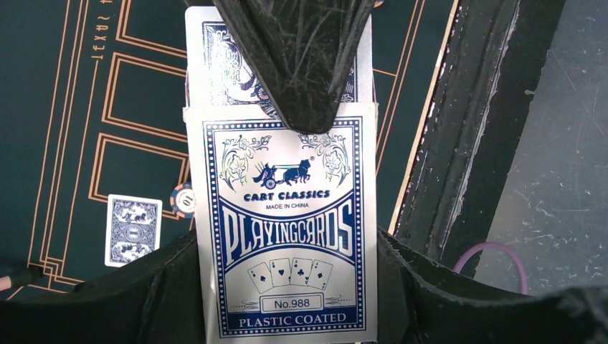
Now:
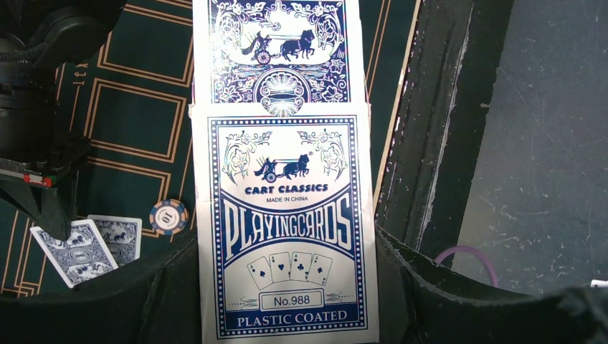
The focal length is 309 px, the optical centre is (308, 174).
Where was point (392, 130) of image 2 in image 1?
[425, 116]
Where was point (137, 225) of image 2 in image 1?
[157, 206]
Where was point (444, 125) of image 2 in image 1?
[482, 113]
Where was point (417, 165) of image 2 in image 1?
[450, 155]
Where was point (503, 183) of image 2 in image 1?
[542, 177]
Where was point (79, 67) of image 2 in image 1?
[98, 40]
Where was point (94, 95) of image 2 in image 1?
[113, 71]
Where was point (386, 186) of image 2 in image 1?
[415, 176]
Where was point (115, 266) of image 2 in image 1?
[135, 246]
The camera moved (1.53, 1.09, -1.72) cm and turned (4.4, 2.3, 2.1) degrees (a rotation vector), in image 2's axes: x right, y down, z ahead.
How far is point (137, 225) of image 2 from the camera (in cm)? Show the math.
In image 1: (157, 206)
Lens distortion: small
With the camera's turn undone = (157, 206) rotated by (-4.4, -2.3, -2.1) degrees = (141, 237)
Shift in y = 237 − 225 = 12 px
Pixels from centre = 237 − 174 = 63 px
Depth = (focal length × move down − pixels from centre × move ahead) ÷ shift = (309 × 1.09 − 63 × (-1.72)) ÷ 12 = (336.81 − (-108.36)) ÷ 12 = 445.17 ÷ 12 = 37.1 cm
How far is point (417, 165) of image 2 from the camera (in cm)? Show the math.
In image 1: (450, 155)
Lens distortion: small
With the camera's turn undone = (450, 155) rotated by (-4.4, -2.3, -2.1) degrees = (435, 174)
Shift in x = 435 − 417 = 18 px
Pixels from centre = 435 − 308 = 127 px
Depth = (focal length × move right − pixels from centre × move ahead) ÷ shift = (309 × 1.53 − 127 × (-1.72)) ÷ 18 = (472.77 − (-218.44)) ÷ 18 = 691.21 ÷ 18 = 38.4 cm
